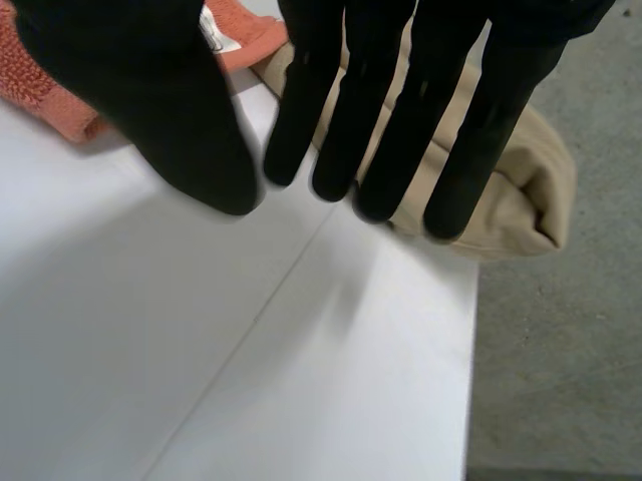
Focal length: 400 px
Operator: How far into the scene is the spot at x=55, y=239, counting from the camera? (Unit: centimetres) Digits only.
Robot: 13.0
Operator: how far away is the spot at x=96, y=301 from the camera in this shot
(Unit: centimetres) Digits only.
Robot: 12.8
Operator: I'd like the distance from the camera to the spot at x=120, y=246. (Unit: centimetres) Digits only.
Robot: 14.2
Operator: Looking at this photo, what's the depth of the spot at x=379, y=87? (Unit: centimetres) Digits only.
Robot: 13.1
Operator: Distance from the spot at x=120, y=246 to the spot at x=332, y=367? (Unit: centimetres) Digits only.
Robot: 10.0
